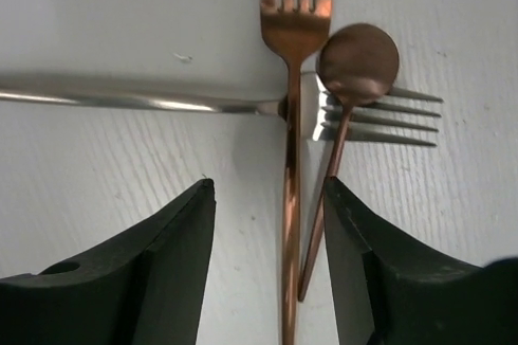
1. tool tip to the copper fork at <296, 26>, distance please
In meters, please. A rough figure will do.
Approx. 0.06 meters.
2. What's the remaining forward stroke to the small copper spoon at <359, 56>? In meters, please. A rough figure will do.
Approx. 0.04 meters.
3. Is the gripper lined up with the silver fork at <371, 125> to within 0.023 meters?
No.
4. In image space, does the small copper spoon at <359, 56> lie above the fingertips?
Yes.
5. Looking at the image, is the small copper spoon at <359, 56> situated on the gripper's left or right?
Right.
